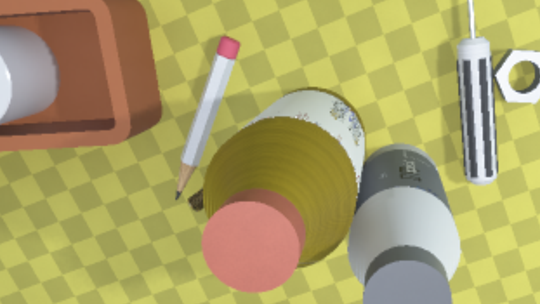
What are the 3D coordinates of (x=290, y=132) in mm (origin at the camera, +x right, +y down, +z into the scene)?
(8, -7, 213)

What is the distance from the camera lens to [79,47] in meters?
0.339

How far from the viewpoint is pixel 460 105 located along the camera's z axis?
299mm

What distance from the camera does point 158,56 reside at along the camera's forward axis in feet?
1.098

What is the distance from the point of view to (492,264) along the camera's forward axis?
32.4 cm

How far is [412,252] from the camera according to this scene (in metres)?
0.191

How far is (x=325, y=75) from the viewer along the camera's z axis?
0.319m

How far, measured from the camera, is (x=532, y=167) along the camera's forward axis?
307 millimetres

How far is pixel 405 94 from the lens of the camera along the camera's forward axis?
1.026 feet
